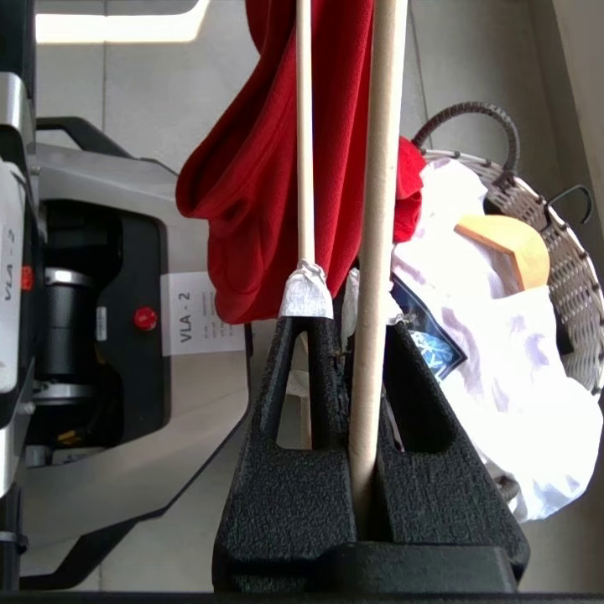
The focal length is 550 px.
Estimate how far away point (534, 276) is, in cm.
61.3
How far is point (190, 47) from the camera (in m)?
1.058
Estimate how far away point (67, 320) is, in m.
0.708
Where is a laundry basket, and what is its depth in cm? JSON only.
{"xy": [576, 294], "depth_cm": 64.1}
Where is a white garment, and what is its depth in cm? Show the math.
Position in the image: (528, 413)
Opposite edges: (422, 205), (579, 495)
Size in pixels = √((579 − 422)² + (495 − 205)²) = 330 px
Physical size ≈ 34.2 cm
Depth = focal length × physical size ÷ size in pixels = 550 × 34.2 ÷ 330 = 57.0 cm
